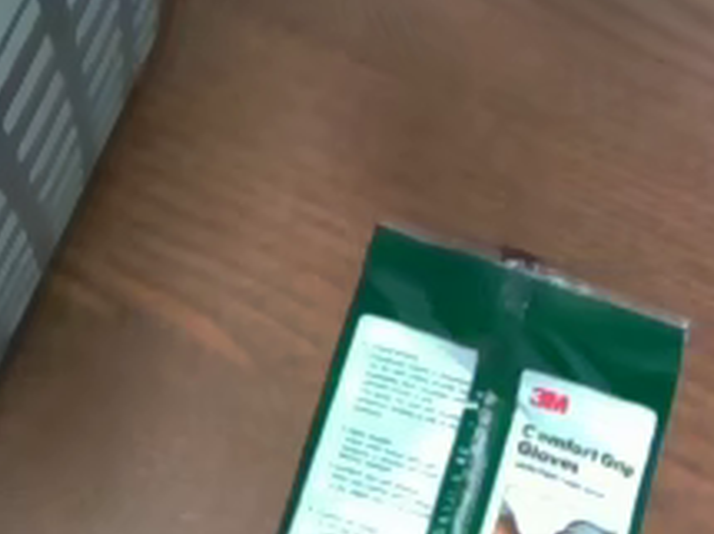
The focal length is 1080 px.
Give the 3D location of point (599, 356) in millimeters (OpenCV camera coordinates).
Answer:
(101, 37, 452)

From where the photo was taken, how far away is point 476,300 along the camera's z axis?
45.3 centimetres

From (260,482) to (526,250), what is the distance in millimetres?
148

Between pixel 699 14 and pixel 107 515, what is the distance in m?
0.34

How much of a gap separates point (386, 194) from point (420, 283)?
4.2 cm

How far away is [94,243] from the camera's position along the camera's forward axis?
44.7 cm

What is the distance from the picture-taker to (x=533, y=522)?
42.8 cm

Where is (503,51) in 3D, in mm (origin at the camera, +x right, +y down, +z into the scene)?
(66, -97, 484)

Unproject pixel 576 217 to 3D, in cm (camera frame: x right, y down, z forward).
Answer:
(9.5, -2.2, 46.9)

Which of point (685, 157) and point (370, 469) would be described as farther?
point (685, 157)

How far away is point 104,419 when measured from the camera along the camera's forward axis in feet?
1.42

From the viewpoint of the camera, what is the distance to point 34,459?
1.395 feet

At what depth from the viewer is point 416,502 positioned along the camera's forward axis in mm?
426

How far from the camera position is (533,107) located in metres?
0.48

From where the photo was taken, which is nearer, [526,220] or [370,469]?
[370,469]

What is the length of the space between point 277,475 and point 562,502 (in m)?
0.11

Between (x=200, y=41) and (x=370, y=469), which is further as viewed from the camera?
(x=200, y=41)

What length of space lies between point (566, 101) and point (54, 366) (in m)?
0.25

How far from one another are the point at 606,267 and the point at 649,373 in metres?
0.05

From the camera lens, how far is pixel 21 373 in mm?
432

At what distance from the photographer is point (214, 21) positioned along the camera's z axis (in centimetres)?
47.4
